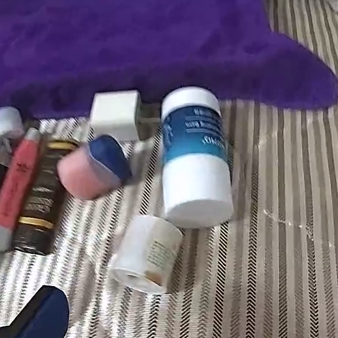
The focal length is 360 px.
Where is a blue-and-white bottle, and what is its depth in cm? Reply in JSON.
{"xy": [196, 157], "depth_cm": 18.2}
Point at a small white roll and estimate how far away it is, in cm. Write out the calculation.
Location: (146, 255)
Opposite edges: (118, 244), (174, 262)
Span in the image = √((174 − 118)² + (262 − 244)²) = 59 px
Real span ≈ 2.8 cm
Depth = focal length × real span ÷ span in the image = 360 × 2.8 ÷ 59 = 17.1 cm
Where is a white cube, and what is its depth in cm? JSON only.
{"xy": [116, 115], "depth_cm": 21.0}
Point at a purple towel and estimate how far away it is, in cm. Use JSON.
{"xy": [110, 40], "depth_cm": 27.8}
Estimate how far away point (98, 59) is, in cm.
26.6
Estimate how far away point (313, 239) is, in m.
0.193
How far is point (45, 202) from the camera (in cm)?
19.6
